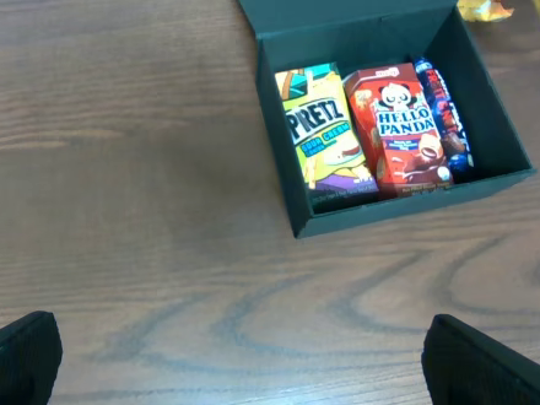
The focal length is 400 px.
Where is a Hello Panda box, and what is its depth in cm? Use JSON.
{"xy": [384, 90], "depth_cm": 38.7}
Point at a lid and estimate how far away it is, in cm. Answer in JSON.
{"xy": [291, 1], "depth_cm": 40.9}
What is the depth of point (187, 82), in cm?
45.0
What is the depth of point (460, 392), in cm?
8.1
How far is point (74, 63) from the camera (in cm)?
46.0
